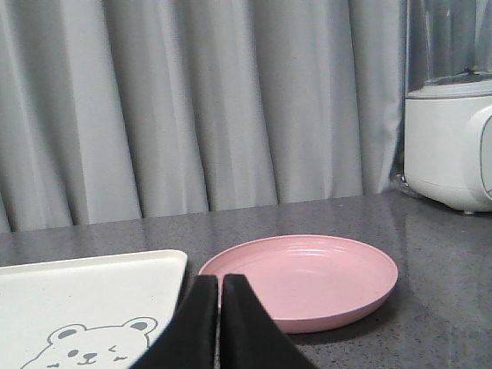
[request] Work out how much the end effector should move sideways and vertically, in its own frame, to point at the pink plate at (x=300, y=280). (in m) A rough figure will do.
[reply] 0.09 m right, 0.18 m down
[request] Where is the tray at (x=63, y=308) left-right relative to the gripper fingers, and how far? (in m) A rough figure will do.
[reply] 0.17 m left
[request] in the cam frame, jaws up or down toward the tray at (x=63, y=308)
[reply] Down
